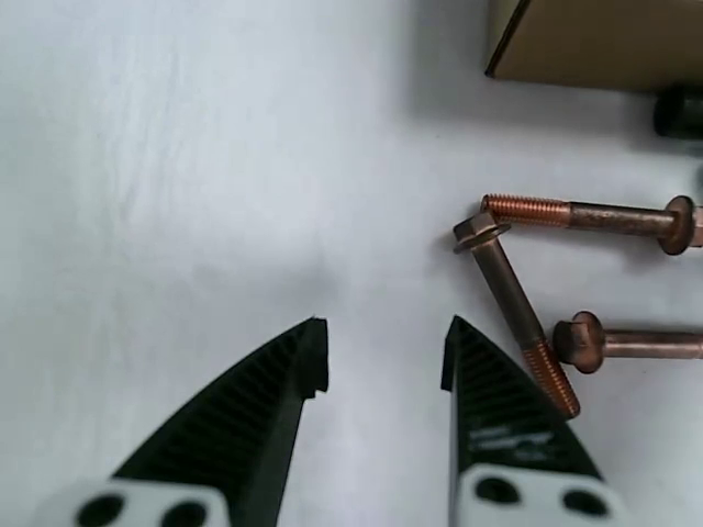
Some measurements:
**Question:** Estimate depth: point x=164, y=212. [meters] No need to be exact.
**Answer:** 0.19m

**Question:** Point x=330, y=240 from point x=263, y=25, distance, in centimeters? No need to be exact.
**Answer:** 9cm

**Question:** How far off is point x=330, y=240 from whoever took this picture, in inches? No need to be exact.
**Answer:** 7in

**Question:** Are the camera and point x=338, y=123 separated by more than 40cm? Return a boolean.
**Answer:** false

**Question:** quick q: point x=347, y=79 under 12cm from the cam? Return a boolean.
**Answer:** false

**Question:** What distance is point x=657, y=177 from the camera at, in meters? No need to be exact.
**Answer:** 0.18m

